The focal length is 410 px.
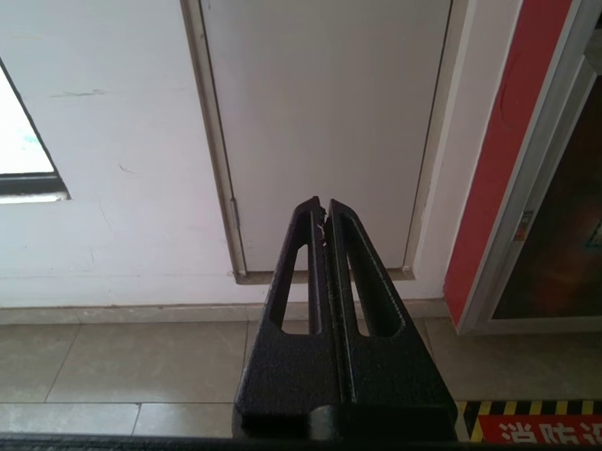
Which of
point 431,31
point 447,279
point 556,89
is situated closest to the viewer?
point 556,89

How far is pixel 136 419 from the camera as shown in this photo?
1.14m

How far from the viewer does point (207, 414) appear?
115.1 cm

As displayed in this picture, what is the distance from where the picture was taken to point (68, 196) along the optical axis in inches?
42.43

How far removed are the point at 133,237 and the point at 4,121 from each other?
0.43 m

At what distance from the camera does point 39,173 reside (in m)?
1.11

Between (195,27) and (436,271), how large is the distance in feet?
3.08

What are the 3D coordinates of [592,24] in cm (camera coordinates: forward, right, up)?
(65.8, 45.7, 31.7)

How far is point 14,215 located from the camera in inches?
44.01

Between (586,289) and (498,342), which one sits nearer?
(586,289)

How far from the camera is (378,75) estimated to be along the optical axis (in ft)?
3.01

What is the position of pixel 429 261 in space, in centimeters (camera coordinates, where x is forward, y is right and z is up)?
(123.7, 38.4, -10.8)

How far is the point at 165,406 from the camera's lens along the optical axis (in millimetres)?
1167

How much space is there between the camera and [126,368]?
1.26 metres

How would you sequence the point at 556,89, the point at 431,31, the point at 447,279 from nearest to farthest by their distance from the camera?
the point at 556,89 → the point at 431,31 → the point at 447,279

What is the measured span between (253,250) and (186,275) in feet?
0.75

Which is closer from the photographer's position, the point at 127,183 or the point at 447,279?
the point at 127,183

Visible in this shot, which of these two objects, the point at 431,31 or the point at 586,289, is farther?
the point at 586,289

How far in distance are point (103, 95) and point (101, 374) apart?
848 mm

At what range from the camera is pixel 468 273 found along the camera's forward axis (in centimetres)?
108.7

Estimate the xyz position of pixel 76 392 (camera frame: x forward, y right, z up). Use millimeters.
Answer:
(1195, -680, -505)

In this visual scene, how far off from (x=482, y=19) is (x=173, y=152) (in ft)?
2.40

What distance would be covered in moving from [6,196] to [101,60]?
53.7 centimetres
